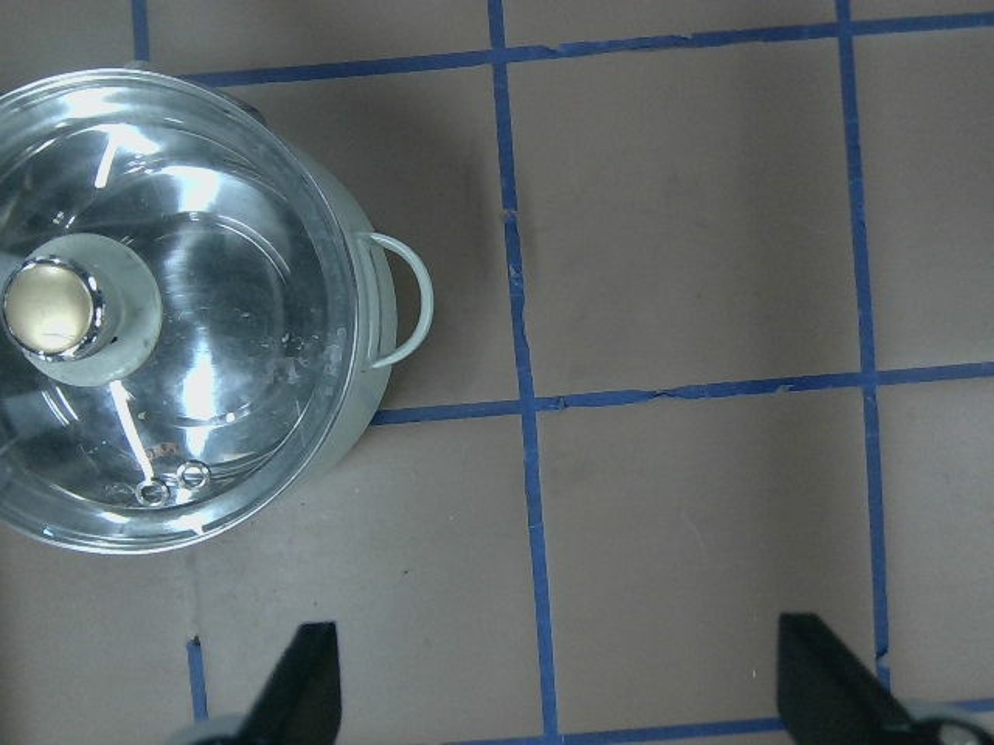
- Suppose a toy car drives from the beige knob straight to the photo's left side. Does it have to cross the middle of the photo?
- no
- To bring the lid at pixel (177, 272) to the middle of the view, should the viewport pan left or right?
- left
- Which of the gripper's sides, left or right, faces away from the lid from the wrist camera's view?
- right
